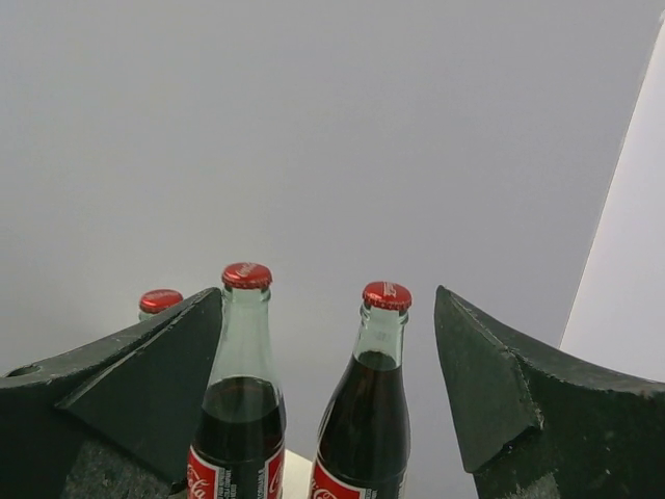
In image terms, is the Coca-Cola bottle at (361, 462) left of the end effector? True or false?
false
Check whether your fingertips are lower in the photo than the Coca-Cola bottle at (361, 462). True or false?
False.
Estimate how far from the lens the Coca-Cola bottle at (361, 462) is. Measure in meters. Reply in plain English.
Relative to the camera, the Coca-Cola bottle at (361, 462) sits at a depth of 0.237 m.
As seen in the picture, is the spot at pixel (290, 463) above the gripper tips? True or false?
False.
